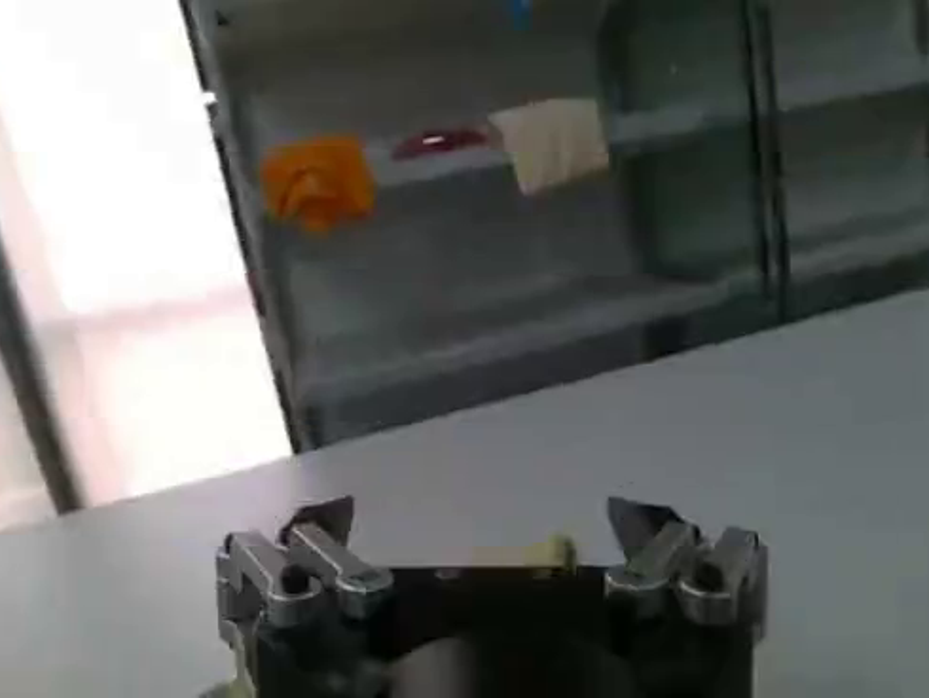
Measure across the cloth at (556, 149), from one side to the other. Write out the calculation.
Actual size: about 15.0 cm
Opposite edges: (541, 103), (567, 181)
Size in the image = sqrt((567 - 541)^2 + (181 - 103)^2) = 82 px
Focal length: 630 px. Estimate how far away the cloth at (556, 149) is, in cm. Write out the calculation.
Depth = focal length * actual size / size in the image = 630 * 15.0 / 82 = 115.2 cm
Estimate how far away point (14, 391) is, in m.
1.605
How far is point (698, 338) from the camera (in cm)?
157.8
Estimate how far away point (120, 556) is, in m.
0.480
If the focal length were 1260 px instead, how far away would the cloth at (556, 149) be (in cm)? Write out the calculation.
Depth = focal length * actual size / size in the image = 1260 * 15.0 / 82 = 230.5 cm
